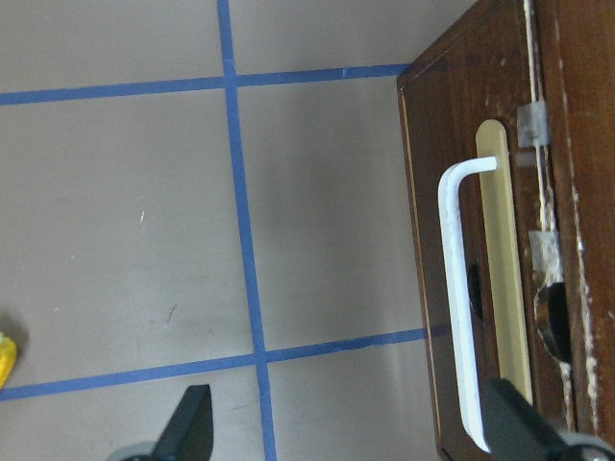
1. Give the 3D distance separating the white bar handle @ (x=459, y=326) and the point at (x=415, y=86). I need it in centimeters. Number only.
20.6
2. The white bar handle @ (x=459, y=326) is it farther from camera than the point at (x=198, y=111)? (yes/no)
no
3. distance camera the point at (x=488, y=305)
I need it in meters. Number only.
0.288
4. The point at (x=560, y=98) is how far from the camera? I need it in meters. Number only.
0.212
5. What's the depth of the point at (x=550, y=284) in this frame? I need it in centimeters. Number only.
23.4
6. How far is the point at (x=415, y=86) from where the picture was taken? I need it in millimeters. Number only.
375
